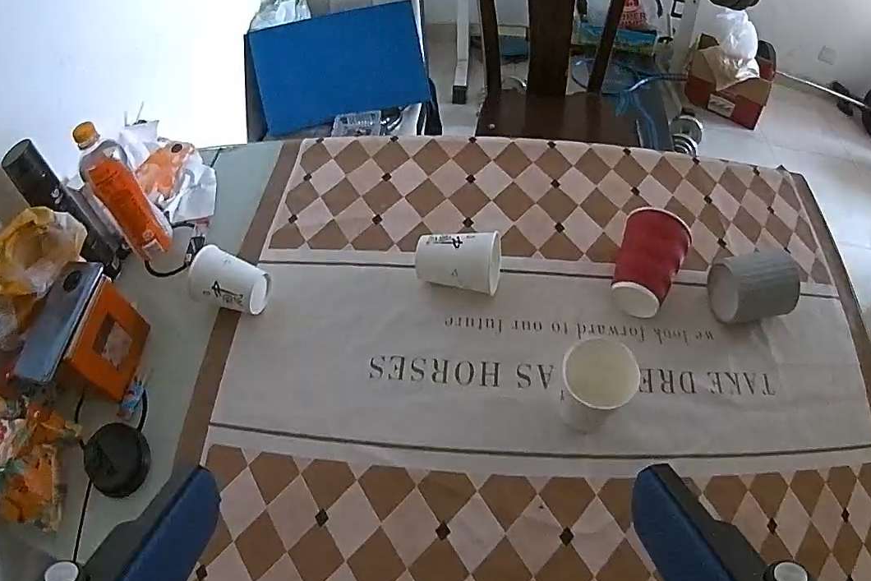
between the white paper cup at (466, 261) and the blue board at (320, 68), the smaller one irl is the white paper cup.
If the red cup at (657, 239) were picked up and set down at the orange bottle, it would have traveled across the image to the left.
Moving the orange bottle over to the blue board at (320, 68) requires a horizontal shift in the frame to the right.
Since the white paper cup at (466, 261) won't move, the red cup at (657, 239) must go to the left in the image to meet it.
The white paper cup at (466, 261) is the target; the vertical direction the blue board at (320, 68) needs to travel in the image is down.
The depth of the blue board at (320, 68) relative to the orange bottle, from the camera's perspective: farther.
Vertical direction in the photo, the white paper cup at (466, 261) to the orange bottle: up.
